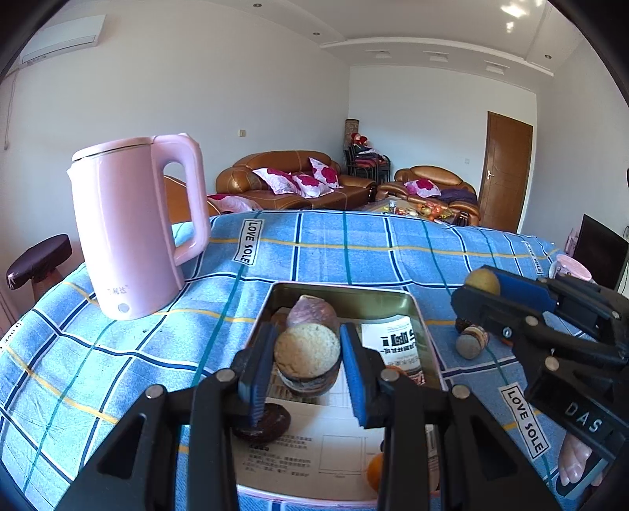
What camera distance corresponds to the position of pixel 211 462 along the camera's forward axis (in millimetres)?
41

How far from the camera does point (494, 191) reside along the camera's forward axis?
300.7 cm

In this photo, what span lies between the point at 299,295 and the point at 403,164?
430.9 cm

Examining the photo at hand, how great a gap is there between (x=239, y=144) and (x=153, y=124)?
105.8 centimetres

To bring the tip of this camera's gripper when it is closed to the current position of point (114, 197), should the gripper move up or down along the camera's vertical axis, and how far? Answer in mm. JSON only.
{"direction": "up", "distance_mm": 114}

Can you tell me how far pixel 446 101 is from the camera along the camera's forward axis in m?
2.833

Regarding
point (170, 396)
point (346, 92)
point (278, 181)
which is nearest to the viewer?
point (170, 396)

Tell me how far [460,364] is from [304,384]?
0.191 m

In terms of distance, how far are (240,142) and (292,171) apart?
72.5cm

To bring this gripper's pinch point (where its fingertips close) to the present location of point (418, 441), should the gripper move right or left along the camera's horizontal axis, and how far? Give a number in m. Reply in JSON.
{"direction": "right", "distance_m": 0.030}

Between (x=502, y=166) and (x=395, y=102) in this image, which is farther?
(x=395, y=102)

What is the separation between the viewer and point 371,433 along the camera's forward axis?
0.148 meters

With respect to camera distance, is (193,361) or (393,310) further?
(393,310)

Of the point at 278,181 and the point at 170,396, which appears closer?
the point at 170,396

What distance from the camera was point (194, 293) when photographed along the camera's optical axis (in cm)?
29.9

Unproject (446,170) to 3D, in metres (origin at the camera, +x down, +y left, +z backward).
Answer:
(-1.627, -2.273, -3.233)

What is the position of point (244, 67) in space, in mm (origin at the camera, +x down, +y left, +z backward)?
(-2318, 725, -1959)

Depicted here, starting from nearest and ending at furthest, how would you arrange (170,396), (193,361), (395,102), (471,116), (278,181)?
1. (170,396)
2. (193,361)
3. (278,181)
4. (471,116)
5. (395,102)

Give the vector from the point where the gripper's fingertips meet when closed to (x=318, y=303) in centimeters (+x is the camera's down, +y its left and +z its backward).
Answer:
(-0.4, -1.0, -8.8)

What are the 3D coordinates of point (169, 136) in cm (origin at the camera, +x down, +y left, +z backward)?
(-15.4, 16.1, -21.5)

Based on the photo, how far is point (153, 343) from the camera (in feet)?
0.678

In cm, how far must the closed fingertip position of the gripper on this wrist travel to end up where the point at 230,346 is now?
12.8

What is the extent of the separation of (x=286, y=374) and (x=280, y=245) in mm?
286

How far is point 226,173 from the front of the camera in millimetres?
2261

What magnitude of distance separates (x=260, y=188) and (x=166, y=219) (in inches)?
83.86

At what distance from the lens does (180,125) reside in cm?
174.2

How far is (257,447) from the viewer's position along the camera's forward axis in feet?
0.444
